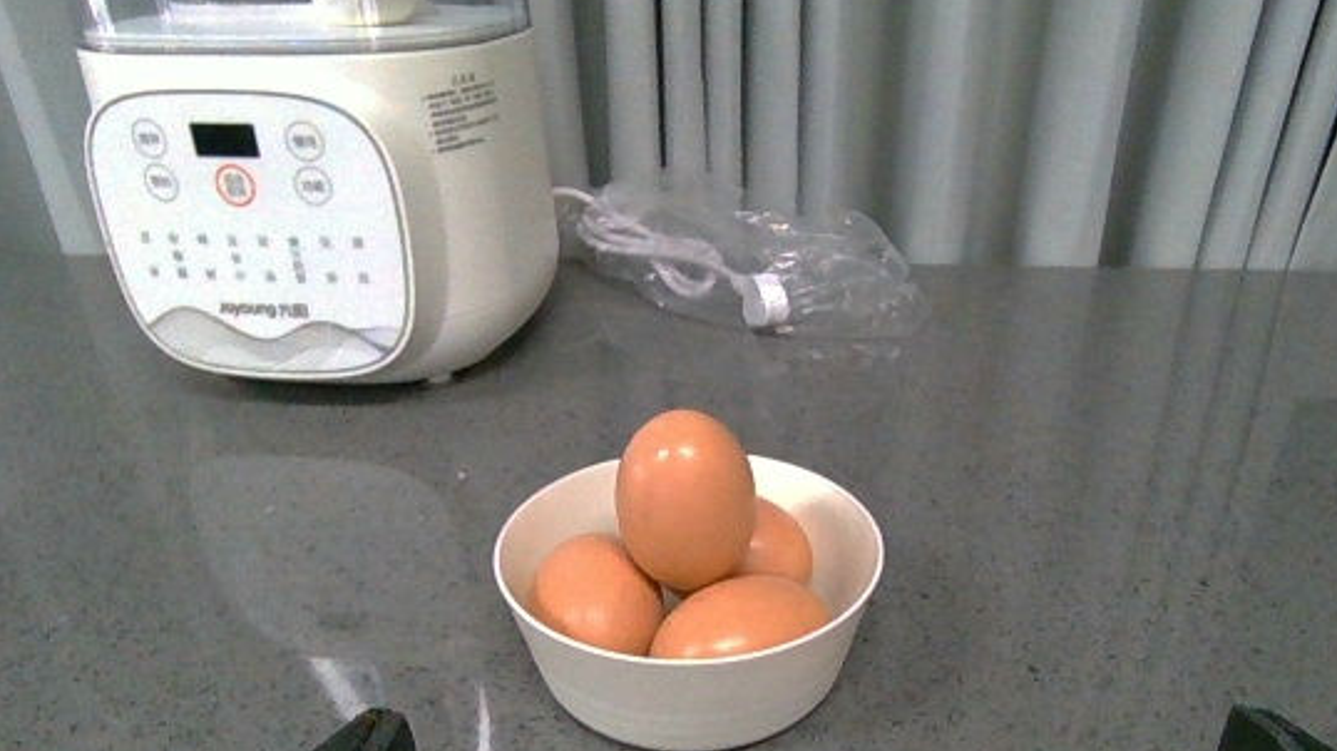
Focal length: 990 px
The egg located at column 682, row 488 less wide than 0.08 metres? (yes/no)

Yes

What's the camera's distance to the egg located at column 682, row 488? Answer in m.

Around 0.282 metres

